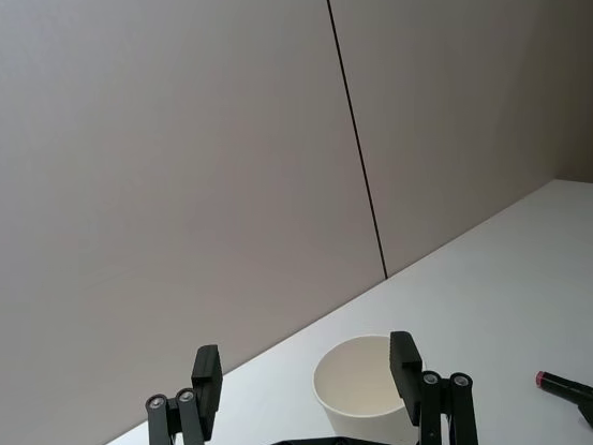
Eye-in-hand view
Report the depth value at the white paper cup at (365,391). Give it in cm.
Roughly 35.4cm.
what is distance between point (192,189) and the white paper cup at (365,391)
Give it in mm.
Roughly 270mm.
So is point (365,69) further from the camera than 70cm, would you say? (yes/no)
No.
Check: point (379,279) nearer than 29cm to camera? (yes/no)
No.
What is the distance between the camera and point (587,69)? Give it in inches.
Roughly 31.2in.
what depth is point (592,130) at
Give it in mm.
Roughly 847mm.
